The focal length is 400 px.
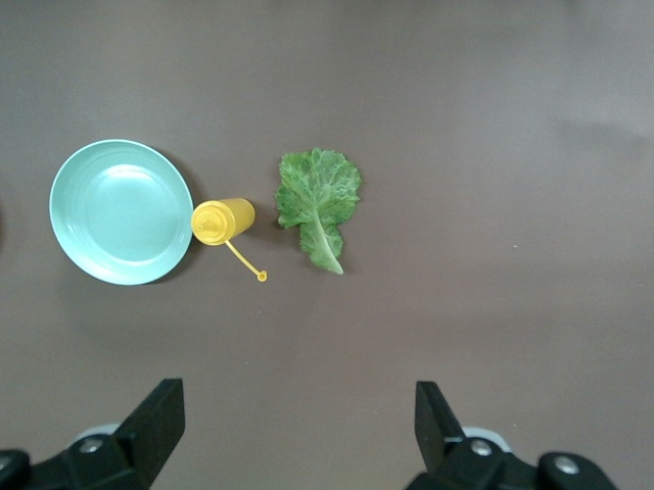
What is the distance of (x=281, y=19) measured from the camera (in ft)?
1.688

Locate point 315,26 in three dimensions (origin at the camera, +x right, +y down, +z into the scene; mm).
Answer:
(-19, -290, 515)

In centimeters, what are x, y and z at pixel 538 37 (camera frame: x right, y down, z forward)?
(27.2, -27.4, 51.2)

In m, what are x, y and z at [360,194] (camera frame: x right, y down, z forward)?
(0.042, -0.073, 0.551)

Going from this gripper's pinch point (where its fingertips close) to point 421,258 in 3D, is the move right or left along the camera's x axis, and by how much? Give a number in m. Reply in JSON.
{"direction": "right", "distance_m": 0.141}

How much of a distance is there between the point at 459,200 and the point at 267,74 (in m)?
0.313

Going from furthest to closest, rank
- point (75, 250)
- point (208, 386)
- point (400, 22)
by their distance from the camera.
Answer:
point (208, 386) > point (75, 250) > point (400, 22)

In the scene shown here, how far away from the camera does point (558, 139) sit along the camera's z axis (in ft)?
1.747

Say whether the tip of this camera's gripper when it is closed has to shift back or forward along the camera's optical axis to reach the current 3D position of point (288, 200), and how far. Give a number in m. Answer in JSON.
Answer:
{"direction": "forward", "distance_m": 0.381}

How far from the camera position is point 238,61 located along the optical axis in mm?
524

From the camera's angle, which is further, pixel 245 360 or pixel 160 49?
pixel 245 360

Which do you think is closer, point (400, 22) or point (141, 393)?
point (400, 22)

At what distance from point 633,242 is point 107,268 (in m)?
0.743

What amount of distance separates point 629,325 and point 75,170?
0.817 m

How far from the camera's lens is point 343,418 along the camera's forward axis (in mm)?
605

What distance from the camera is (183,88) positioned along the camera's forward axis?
1.741 ft

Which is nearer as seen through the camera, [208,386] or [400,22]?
[400,22]

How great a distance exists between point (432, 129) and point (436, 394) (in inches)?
18.18

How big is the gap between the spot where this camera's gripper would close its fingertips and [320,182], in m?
0.397

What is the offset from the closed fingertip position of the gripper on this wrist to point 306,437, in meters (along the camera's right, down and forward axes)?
(-0.026, 0.237, 0.448)

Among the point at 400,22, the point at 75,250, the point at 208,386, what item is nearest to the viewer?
the point at 400,22

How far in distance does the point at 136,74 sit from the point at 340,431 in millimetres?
594

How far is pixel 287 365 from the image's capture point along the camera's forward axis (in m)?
0.593

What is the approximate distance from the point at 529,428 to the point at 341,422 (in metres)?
0.289

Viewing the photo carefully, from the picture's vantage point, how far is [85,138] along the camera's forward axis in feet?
1.783

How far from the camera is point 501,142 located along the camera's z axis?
0.534 meters

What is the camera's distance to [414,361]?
589 millimetres
